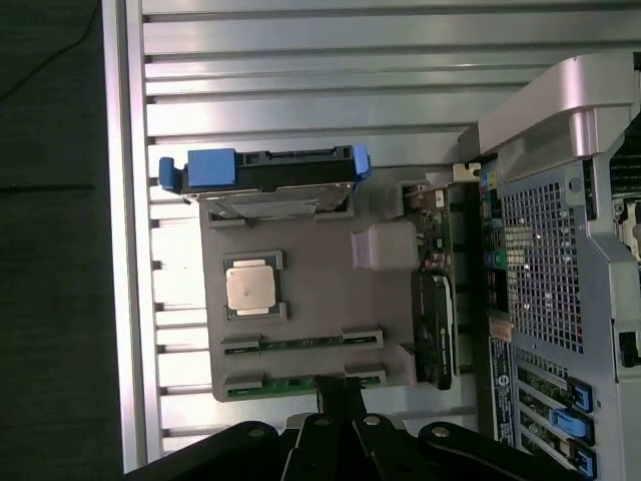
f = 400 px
Measure the spot at (112,181) to the worktop seen at (300,59), straight line. Tell me briefly.
I'd say 0.218 m.
What's the range from the camera to the tray seen at (321,291)? Tell me briefly.
The camera is 0.372 m from the tray seen at (321,291).
Range to the drive seen at (271,170)? Tell me briefly.
Depth: 0.227 m.
Determine the distance from the tray seen at (321,291) to the ram seen at (275,384). Tell me briefly.
It's about 0.094 m.
